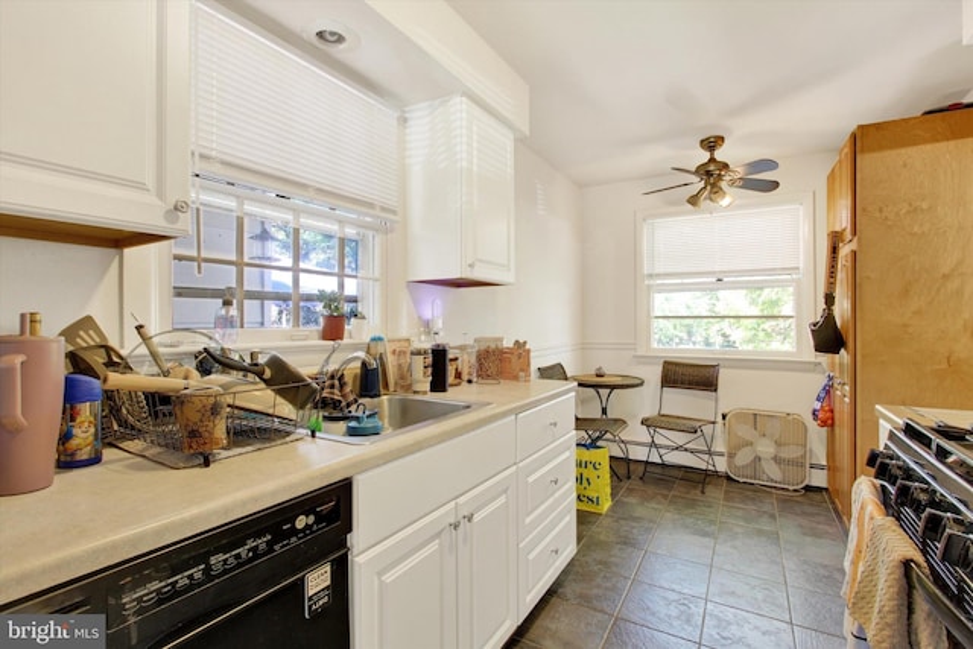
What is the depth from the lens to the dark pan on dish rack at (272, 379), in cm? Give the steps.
Opposite edges: (204, 348), (311, 406)
True size across the view ≈ 32.6 cm
Apparent size = √((311 − 204)² + (406 − 348)²) = 122 px
Focal length ≈ 470 px
Distance from the camera = focal length × true size / apparent size = 470 × 32.6 / 122 = 125.6 cm
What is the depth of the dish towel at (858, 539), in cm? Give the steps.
Opposite edges: (864, 475), (849, 604)
True size across the view ≈ 37.5 cm
Apparent size = √((864 − 849)² + (604 − 475)²) = 130 px
Distance from the camera = focal length × true size / apparent size = 470 × 37.5 / 130 = 135.6 cm
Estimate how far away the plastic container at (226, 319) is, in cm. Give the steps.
Opposite edges: (226, 287), (226, 345)
True size across the view ≈ 19.2 cm
Apparent size = 345 − 287 = 58 px
Distance from the camera = focal length × true size / apparent size = 470 × 19.2 / 58 = 155.6 cm
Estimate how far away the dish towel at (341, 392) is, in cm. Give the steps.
Opposite edges: (337, 370), (337, 412)
True size across the view ≈ 15.2 cm
Apparent size = 412 − 370 = 42 px
Distance from the camera = focal length × true size / apparent size = 470 × 15.2 / 42 = 170.1 cm
